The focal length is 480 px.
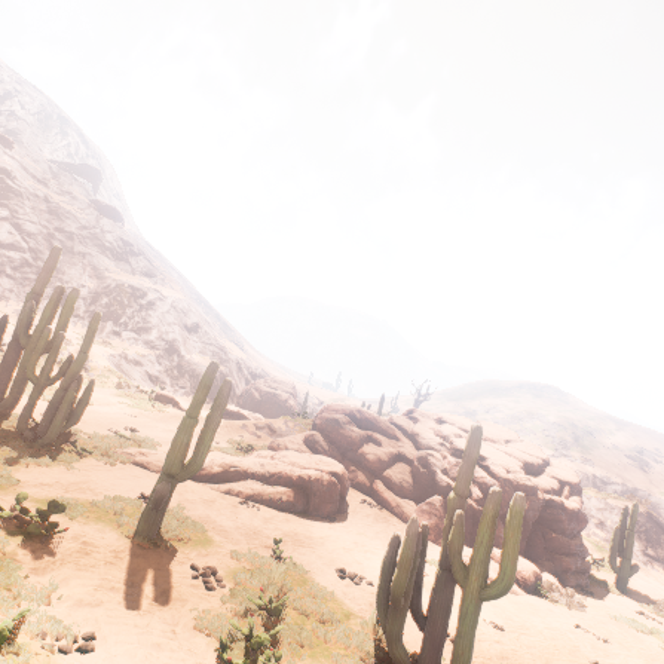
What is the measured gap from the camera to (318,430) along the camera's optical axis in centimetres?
2260

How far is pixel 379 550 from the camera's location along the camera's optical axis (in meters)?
14.0

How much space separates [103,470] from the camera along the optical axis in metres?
12.6

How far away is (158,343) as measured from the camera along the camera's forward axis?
147 ft

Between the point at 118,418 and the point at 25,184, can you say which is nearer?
the point at 118,418

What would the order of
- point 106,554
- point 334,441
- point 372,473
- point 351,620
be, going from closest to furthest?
point 106,554 → point 351,620 → point 372,473 → point 334,441

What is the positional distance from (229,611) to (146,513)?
253 cm

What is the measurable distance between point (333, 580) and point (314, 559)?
3.23 feet

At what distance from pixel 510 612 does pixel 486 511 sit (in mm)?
6735

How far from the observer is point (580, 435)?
68578 millimetres

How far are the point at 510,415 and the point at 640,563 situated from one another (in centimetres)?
4659

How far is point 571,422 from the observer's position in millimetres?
71756

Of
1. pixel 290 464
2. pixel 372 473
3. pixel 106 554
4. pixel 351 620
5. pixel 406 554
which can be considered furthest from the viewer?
pixel 372 473

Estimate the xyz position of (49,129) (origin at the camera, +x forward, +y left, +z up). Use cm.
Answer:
(7231, 4517, 3232)

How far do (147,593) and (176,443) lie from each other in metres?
2.62

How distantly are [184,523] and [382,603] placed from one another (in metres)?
4.73

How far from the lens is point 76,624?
20.0ft

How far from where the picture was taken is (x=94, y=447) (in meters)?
14.6

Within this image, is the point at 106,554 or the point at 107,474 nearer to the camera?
the point at 106,554

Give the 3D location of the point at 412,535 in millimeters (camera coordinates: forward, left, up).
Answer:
(7453, -1190, -3037)

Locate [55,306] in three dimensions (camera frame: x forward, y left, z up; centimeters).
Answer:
(1491, 886, 83)

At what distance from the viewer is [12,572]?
6433 millimetres

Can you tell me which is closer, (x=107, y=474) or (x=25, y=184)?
(x=107, y=474)
